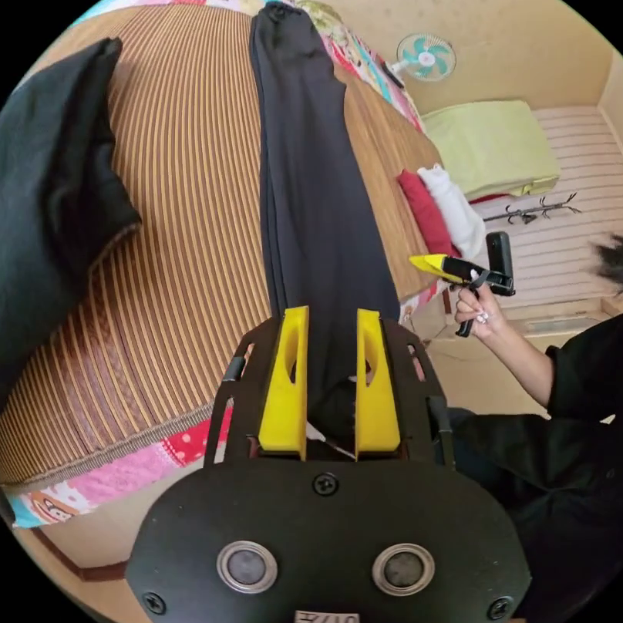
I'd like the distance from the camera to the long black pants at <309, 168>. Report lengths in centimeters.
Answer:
About 27.8 centimeters.
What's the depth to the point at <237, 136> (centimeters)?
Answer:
That's 22.3 centimeters.
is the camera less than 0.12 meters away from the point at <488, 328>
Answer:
no
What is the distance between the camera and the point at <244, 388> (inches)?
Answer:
Estimated at 3.1 inches.
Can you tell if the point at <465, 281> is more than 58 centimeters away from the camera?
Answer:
no
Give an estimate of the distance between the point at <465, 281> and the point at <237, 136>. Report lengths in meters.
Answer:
It comes to 0.397 meters.
